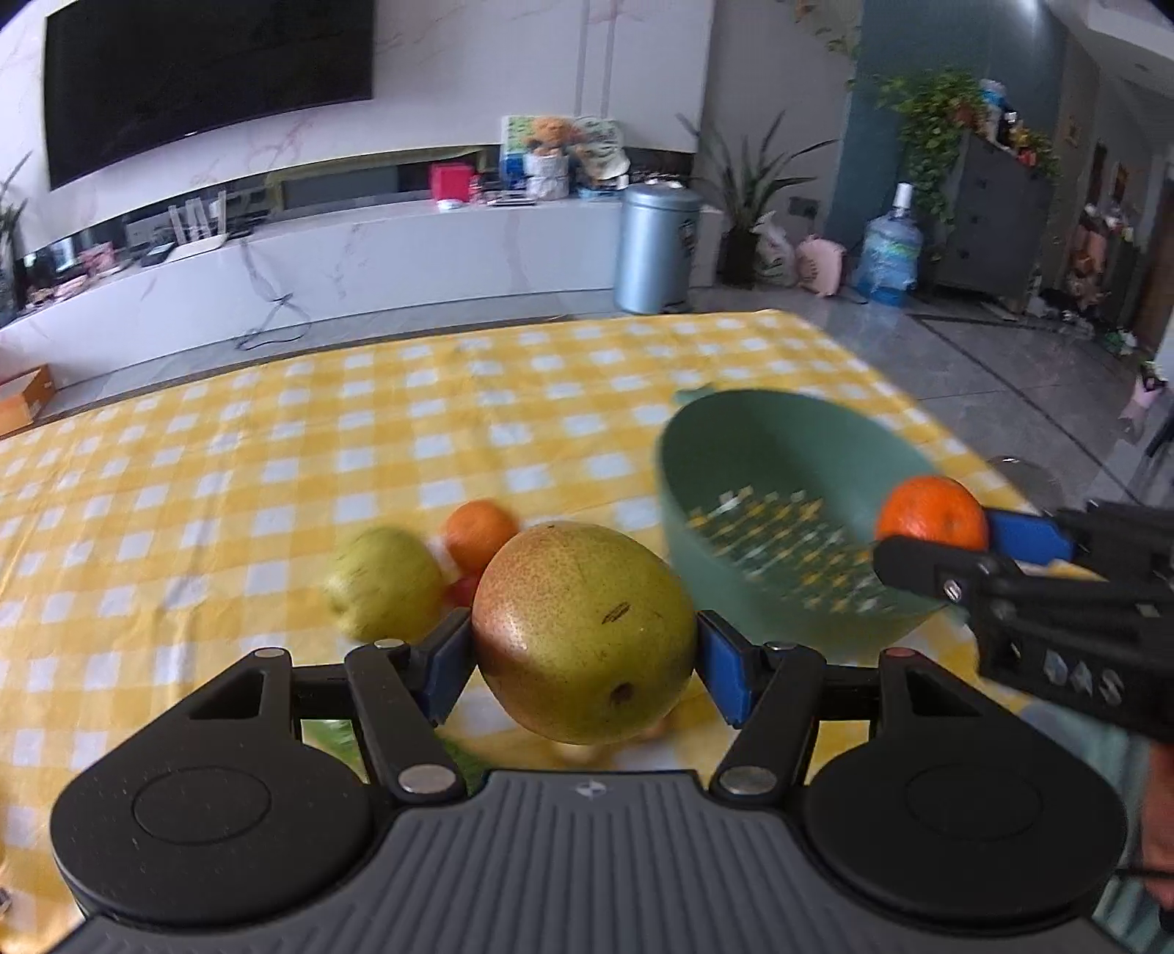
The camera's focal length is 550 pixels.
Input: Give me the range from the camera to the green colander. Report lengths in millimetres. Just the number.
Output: 380
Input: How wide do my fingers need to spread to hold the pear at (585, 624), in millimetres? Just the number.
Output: 54
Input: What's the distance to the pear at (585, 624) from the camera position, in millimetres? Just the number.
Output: 119
